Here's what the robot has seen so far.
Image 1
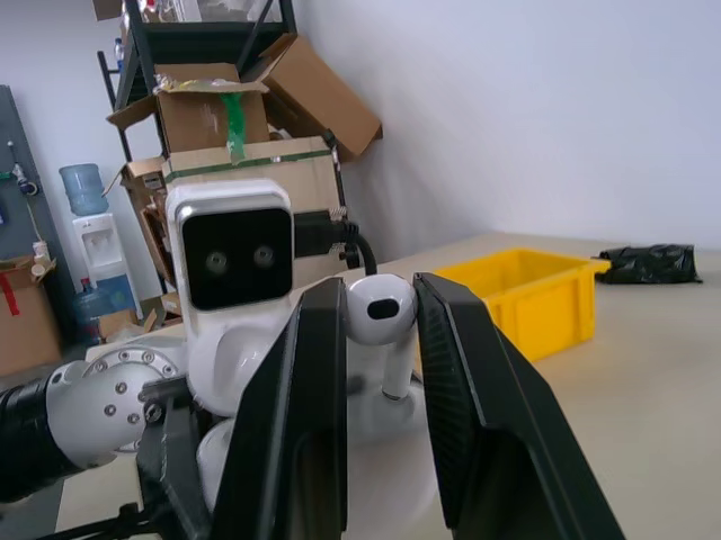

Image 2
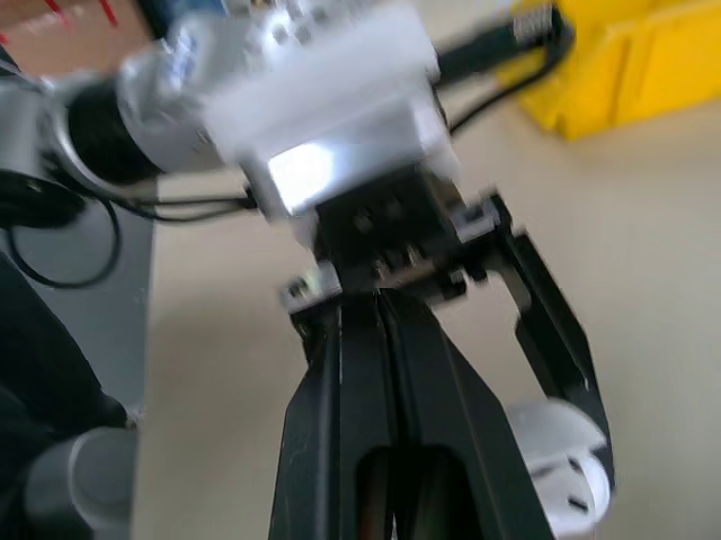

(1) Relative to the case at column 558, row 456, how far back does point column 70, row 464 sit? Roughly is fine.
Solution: Approx. 22 cm
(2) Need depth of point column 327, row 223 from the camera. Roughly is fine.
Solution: Approx. 12 cm
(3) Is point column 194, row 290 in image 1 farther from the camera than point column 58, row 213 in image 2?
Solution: No
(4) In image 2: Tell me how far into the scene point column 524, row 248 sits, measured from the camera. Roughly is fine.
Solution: Approx. 13 cm
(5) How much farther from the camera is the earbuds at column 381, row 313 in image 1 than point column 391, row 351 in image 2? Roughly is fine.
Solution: 2 cm
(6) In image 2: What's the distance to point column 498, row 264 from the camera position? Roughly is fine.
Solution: Approx. 13 cm
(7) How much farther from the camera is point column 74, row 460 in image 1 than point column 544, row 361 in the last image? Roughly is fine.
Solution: 11 cm
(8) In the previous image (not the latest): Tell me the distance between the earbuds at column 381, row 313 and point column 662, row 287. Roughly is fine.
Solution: Approx. 58 cm
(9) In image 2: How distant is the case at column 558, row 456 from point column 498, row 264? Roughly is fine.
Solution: Approx. 6 cm
